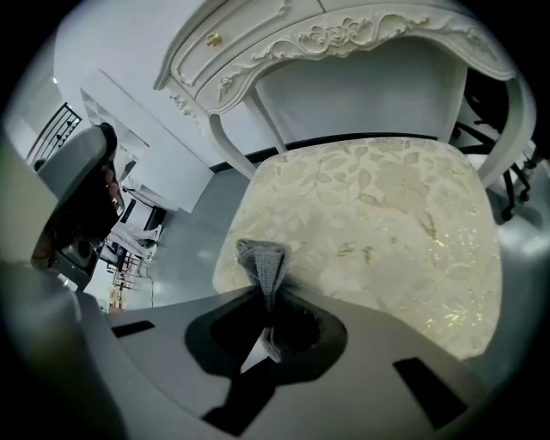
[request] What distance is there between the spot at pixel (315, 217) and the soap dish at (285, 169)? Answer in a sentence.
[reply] I don't see the soap dish anywhere in the frame.
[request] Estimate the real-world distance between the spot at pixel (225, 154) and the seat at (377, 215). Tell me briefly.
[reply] About 0.537 m.
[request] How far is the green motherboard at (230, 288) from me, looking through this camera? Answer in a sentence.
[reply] No green motherboard in view, so I can't say.
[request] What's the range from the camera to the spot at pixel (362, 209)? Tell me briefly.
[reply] About 0.104 m from the camera.
